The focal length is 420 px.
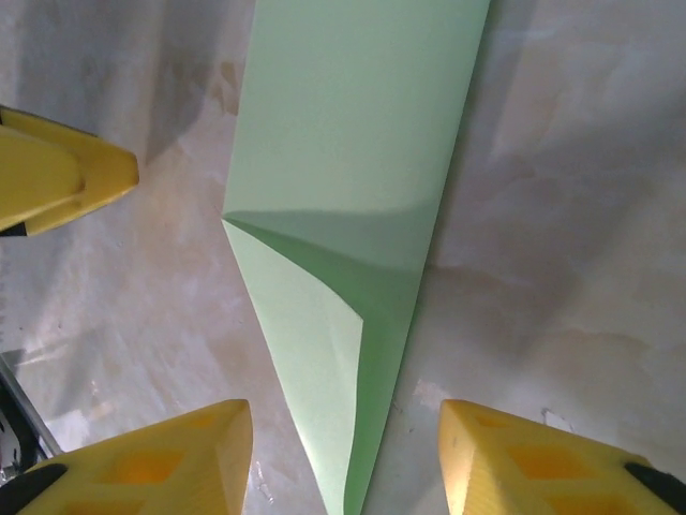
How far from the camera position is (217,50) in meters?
0.18

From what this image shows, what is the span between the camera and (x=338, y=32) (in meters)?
0.14

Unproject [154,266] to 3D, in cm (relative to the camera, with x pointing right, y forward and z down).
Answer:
(-9.8, 21.8, 0.2)

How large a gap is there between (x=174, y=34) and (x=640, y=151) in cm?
19.8

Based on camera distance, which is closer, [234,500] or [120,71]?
[234,500]

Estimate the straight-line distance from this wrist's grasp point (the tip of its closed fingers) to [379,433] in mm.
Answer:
53

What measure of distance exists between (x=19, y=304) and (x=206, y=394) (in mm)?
247

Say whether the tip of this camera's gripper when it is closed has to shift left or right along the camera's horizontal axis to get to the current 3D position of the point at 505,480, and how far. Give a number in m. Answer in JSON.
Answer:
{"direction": "right", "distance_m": 0.023}

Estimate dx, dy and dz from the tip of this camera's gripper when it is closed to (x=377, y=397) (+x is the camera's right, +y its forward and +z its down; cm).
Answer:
(1.1, 4.6, 0.9)

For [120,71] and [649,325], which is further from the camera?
[120,71]

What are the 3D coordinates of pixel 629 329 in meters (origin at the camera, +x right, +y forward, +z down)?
(0.068, 0.099, 0.016)

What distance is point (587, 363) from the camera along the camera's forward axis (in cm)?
10.4

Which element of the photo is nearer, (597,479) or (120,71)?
(597,479)

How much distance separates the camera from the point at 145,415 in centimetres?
23.2

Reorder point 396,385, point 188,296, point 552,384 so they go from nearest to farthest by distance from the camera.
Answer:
point 552,384, point 396,385, point 188,296

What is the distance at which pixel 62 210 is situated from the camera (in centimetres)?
19.7

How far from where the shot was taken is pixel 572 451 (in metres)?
0.07

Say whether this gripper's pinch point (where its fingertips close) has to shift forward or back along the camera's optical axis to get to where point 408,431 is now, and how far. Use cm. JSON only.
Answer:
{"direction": "forward", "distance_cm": 4.2}

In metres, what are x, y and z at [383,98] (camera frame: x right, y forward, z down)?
(0.013, 0.134, -0.052)

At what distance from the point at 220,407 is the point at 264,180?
0.10 metres

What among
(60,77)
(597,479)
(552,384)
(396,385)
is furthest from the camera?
(60,77)

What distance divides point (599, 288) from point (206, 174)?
0.16 m

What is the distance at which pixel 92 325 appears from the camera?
0.869 ft

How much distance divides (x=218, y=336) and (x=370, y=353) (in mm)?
83

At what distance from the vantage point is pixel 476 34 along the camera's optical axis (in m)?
0.12

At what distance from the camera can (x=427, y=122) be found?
126 millimetres

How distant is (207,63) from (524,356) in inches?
6.79
